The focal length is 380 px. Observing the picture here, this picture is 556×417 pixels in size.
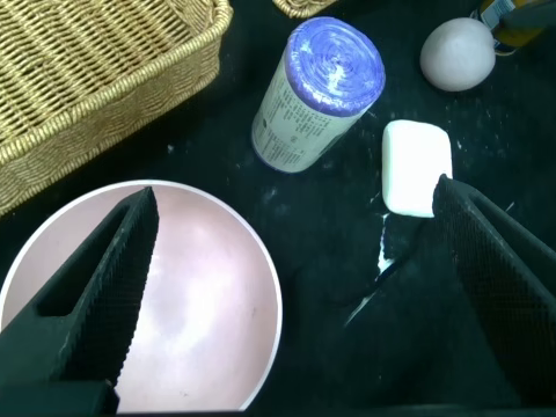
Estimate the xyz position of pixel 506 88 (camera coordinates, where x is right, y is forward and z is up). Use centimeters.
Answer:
(24.8, 41.2, 13.0)

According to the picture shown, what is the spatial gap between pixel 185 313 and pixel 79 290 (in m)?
0.20

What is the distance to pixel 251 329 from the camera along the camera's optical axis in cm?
24.4

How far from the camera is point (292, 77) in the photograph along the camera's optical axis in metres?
0.22

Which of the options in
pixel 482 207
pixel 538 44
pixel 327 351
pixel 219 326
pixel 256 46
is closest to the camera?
pixel 482 207

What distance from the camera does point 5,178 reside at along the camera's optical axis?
22.4cm

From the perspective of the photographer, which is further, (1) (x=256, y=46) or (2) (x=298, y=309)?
(1) (x=256, y=46)

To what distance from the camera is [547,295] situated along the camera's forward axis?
77 mm

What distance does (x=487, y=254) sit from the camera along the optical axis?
94mm

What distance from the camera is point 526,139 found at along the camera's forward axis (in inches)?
15.78

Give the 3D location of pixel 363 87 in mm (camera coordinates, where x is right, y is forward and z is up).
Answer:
(50, 220, 71)

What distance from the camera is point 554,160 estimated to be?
40.3 cm

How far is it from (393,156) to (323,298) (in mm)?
137

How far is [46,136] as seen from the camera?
8.45 inches

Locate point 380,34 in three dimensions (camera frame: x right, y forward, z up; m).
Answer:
(0.105, 0.384, 0.179)

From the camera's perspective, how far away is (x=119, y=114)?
25.7 centimetres

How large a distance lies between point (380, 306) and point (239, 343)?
0.420ft

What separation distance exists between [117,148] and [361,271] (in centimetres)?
22.2

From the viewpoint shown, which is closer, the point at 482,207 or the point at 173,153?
the point at 482,207

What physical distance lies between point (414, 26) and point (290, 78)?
0.833 feet

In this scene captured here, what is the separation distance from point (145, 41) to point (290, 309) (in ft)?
0.83

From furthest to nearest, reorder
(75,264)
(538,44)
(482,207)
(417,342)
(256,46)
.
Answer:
(538,44), (256,46), (417,342), (482,207), (75,264)

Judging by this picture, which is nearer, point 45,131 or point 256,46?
point 45,131
